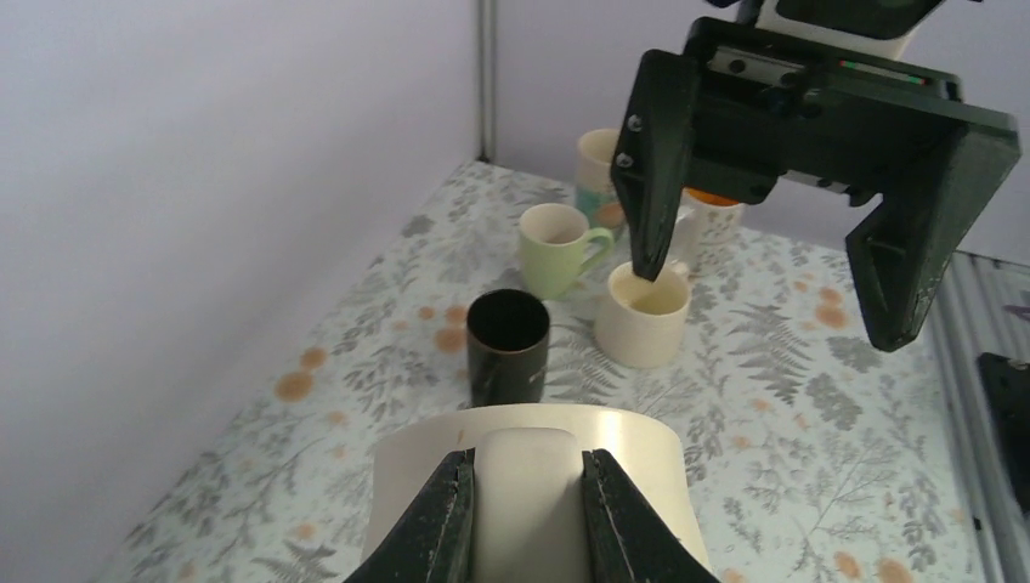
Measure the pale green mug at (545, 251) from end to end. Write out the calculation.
True span ≈ 10.4 cm
Edges: (521, 273), (585, 216)
Span in pixels = √((585 - 521)² + (273 - 216)²) = 86 px
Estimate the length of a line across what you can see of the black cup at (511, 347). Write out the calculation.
True span ≈ 7.3 cm
Edges: (468, 347), (547, 347)
Span in pixels = 547 - 468 = 79 px
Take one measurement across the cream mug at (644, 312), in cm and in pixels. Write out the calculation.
True span ≈ 9.1 cm
Edges: (602, 305), (685, 320)
Span in pixels = √((685 - 602)² + (320 - 305)²) = 84 px
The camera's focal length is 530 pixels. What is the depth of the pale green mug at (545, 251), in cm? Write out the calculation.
Distance = focal length · true span / span in pixels = 530 · 10.4 / 86 = 64.1 cm
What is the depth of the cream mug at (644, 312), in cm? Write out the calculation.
Distance = focal length · true span / span in pixels = 530 · 9.1 / 84 = 57.4 cm
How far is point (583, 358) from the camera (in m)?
0.616
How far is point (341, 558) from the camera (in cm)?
45.4
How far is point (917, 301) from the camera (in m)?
0.169
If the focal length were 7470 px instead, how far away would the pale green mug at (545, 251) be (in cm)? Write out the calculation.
Distance = focal length · true span / span in pixels = 7470 · 10.4 / 86 = 903.3 cm
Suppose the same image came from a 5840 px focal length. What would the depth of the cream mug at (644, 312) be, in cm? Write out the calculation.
Distance = focal length · true span / span in pixels = 5840 · 9.1 / 84 = 632.7 cm
